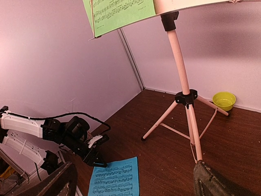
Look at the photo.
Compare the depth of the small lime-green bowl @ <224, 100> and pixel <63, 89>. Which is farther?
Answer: pixel <63, 89>
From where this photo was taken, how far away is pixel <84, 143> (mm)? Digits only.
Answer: 487
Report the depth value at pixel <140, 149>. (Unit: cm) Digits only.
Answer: 55.4
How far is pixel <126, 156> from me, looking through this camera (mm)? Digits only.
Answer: 547
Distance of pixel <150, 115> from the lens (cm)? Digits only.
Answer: 71.9
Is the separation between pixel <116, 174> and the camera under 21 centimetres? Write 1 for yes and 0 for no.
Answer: 0
